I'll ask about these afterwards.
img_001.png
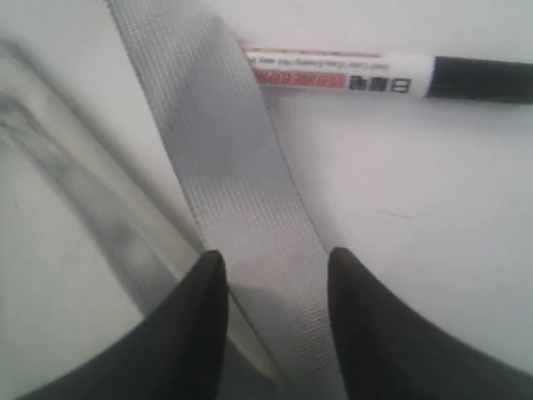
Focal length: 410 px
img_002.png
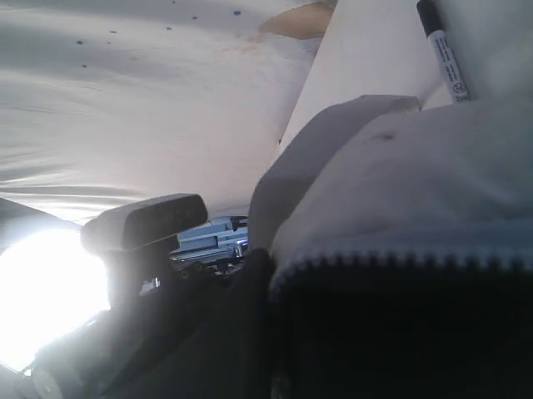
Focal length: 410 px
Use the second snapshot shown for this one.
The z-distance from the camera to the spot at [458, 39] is 0.33 meters.
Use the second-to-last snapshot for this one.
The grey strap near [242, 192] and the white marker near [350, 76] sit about 0.05 meters from each other.
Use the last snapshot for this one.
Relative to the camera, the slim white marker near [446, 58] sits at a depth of 0.34 meters.
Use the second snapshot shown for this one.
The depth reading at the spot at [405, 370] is 0.06 meters.
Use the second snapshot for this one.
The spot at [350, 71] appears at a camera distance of 0.58 meters.
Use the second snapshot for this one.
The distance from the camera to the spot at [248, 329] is 0.08 meters.
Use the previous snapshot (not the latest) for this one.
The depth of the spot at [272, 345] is 0.13 meters.
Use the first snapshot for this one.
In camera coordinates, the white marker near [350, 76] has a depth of 0.14 meters.
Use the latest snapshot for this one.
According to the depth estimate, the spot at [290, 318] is 0.08 meters from the camera.
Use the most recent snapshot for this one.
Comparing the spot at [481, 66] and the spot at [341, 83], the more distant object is the spot at [341, 83].
